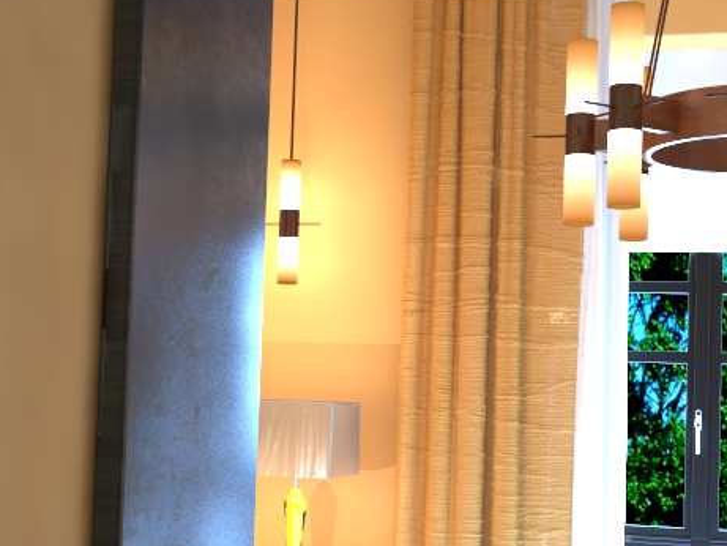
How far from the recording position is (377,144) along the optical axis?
243 inches

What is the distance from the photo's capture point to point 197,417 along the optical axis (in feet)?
6.73

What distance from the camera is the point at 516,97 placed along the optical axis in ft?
19.2

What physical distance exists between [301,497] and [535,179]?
162 centimetres

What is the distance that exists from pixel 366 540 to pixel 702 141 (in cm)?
254

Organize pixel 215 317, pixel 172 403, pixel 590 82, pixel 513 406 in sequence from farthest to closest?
pixel 513 406, pixel 590 82, pixel 215 317, pixel 172 403

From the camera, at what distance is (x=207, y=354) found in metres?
2.09

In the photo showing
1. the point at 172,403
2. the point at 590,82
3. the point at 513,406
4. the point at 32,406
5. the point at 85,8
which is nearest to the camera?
the point at 32,406

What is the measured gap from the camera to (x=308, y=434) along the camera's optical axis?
17.7 ft

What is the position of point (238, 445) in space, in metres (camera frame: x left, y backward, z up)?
(0.20, -2.24, -0.28)

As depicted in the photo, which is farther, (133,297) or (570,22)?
(570,22)

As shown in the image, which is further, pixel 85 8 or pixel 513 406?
pixel 513 406

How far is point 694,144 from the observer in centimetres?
422

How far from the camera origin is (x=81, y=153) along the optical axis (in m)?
1.75

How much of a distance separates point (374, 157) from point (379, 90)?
0.96 ft

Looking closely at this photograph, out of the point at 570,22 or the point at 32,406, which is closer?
the point at 32,406

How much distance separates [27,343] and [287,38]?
15.9ft

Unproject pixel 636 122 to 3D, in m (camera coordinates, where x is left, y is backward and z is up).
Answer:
(-0.70, -3.67, 0.39)

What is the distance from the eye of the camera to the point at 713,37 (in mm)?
5936

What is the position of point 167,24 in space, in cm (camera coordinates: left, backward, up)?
(27, -193, 34)

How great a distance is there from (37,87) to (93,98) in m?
0.16

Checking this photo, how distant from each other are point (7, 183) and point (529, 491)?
4419 millimetres

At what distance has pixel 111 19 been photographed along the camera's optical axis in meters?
1.84
